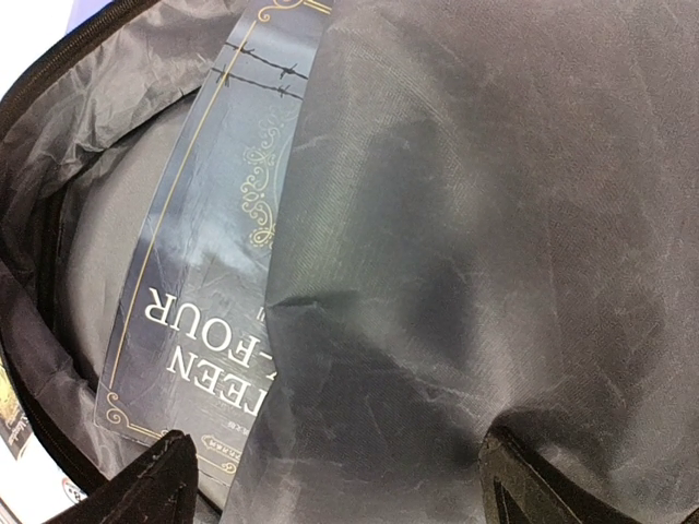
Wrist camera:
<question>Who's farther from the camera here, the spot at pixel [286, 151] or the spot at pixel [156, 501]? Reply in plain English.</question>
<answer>the spot at pixel [286, 151]</answer>
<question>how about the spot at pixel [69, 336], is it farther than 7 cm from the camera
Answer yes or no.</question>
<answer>Yes</answer>
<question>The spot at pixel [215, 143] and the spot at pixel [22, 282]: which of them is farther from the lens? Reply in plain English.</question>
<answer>The spot at pixel [22, 282].</answer>
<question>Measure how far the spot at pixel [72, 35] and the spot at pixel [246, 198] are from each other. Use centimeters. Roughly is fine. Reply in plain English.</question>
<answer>13 cm or so.</answer>
